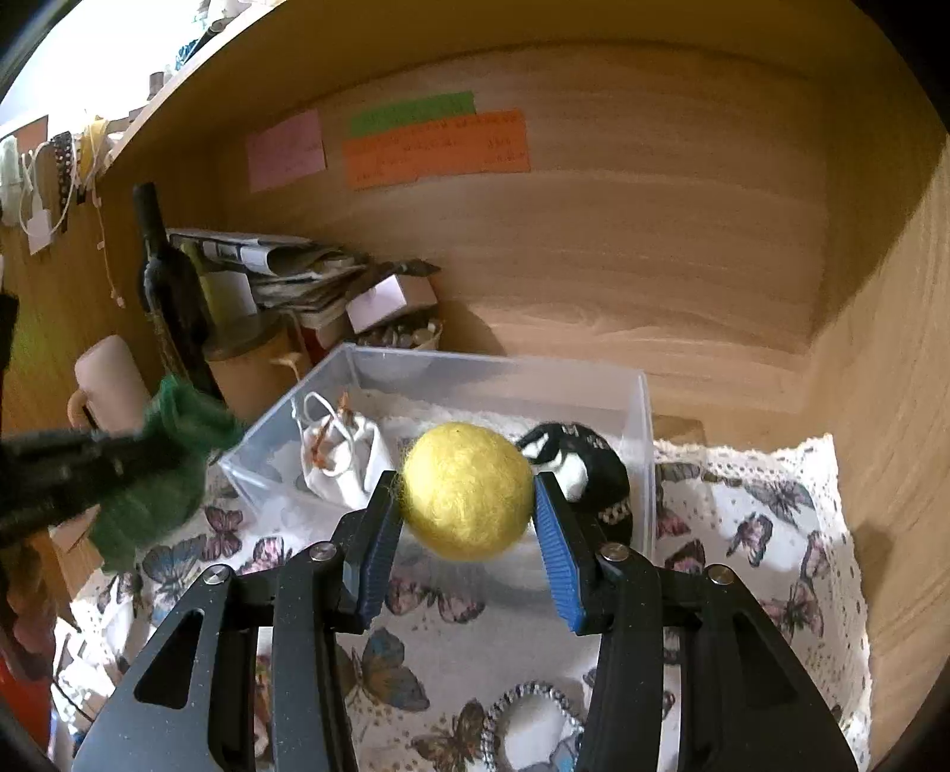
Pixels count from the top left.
Hey, how wide's the yellow felt ball? In cm, please. Just the number.
=> 4.2
Please report the distance between the lens and the dark bottle. In cm, please. Just the number.
=> 25.6
camera to the small box distance pls
In cm, please. Just the number.
=> 34.9
Estimate depth: the white drawstring pouch. In cm, please. Just the number.
=> 25.6
What's the depth to the yellow felt ball? In cm, please. Just the number.
=> 10.4
